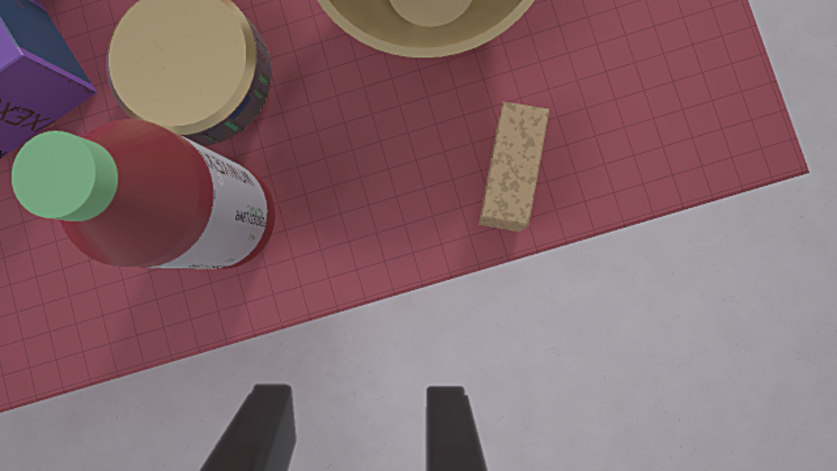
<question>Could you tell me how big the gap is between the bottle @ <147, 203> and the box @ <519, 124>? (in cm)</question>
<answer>11.9 cm</answer>
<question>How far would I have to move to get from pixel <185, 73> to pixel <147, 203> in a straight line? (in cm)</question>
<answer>12.0 cm</answer>
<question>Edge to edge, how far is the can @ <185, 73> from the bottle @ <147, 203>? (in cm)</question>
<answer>1.1 cm</answer>
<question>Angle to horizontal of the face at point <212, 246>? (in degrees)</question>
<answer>90 degrees</answer>
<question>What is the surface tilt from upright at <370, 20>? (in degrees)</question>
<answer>33 degrees</answer>
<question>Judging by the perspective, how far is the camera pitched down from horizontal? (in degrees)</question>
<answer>85 degrees</answer>
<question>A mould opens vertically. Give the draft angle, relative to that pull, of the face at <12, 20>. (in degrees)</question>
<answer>0 degrees</answer>
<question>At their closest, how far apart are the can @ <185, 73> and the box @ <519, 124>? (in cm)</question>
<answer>13.5 cm</answer>
